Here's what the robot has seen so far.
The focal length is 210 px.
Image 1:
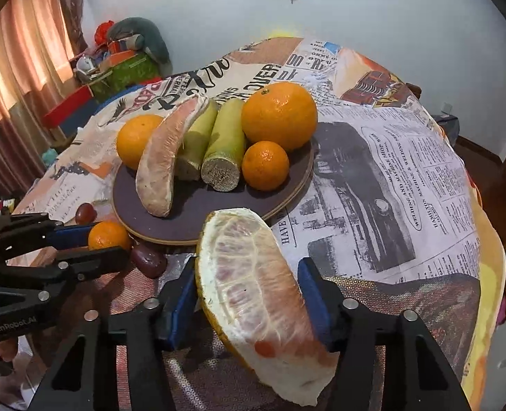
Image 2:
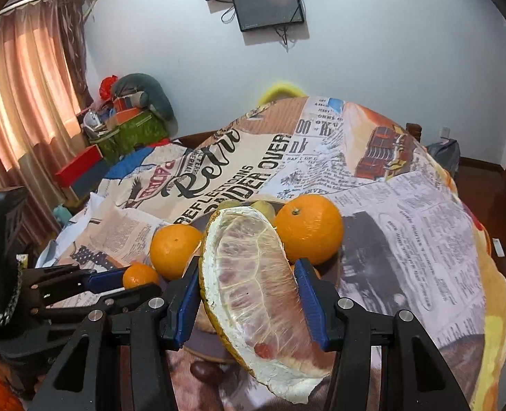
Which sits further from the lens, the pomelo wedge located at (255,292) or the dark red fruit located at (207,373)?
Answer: The dark red fruit.
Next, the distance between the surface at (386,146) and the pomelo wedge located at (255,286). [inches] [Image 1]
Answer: ~7.9 inches.
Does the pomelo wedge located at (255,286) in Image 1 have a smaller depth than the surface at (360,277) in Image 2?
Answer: Yes.
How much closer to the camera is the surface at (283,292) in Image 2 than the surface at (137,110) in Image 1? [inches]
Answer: 7.7 inches.
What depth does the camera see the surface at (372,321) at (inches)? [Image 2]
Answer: ~2.6 inches.
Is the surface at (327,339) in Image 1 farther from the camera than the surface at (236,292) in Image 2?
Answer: No.
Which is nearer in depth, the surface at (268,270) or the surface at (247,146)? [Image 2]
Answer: The surface at (268,270).
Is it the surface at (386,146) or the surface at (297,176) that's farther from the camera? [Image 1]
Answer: The surface at (386,146).
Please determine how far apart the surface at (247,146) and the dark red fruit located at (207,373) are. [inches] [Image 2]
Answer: ~17.9 inches.
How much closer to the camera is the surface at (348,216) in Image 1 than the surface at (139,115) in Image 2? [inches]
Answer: 47.7 inches.
